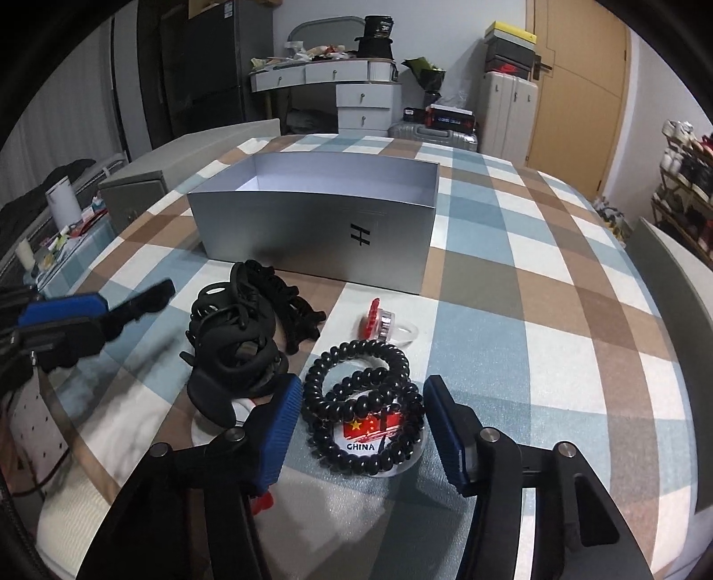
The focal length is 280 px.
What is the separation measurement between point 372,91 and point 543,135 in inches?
51.25

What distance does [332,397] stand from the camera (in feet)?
0.408

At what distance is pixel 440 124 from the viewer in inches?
43.86

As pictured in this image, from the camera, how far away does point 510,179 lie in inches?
14.79

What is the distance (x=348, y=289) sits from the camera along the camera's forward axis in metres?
0.186

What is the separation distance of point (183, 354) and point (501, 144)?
169.5 centimetres

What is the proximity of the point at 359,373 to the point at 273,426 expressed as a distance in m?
0.058

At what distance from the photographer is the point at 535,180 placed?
39.3cm

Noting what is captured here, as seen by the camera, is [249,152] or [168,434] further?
[249,152]

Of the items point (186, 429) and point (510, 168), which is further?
point (510, 168)

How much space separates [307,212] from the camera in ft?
0.512

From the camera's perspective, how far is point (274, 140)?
1.662 feet

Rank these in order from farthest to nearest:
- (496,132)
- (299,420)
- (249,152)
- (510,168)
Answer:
(496,132)
(249,152)
(510,168)
(299,420)

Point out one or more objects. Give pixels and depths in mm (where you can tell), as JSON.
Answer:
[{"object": "red-and-clear ring", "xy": [383, 324]}, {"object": "clear China-flag badge", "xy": [370, 440]}, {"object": "checked tablecloth", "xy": [535, 312], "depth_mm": 172}, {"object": "open silver box", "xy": [321, 232], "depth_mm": 165}]

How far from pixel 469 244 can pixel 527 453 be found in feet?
0.639

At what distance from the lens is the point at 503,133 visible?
45.60 inches

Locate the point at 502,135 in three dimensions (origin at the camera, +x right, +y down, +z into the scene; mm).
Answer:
(773, -974, 1169)

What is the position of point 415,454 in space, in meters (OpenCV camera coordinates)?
(0.023, 0.065, 0.109)
